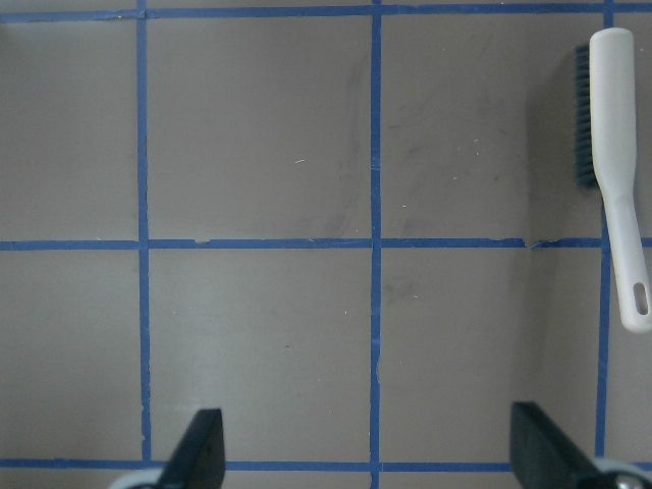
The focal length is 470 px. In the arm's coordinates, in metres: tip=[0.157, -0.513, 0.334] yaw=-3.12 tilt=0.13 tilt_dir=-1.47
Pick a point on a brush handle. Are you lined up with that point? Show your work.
Brush handle: at (612, 45)
Where the gripper would land: (346, 307)
Error right in the image ~ 0.245 m
Error up in the image ~ 0.241 m
Image right, in the arm's axes = (cos(yaw), sin(yaw)) = (cos(-3.12), sin(-3.12)) = (-1.000, -0.022)
Image up, in the arm's axes = (-sin(yaw), cos(yaw)) = (0.022, -1.000)
Move = error right * image right + error up * image up = 0.245 * (-1.000, -0.022) + 0.241 * (0.022, -1.000) = (-0.240, -0.246) m
New position = tip + move = (0.157, -0.513) + (-0.240, -0.246) = (-0.083, -0.759) m
Distance to move = sqrt((-0.240)**2 + (-0.246)**2) = 0.344 m
Lined up (within 0.02 m)? 0.344 >= 0.02, so no
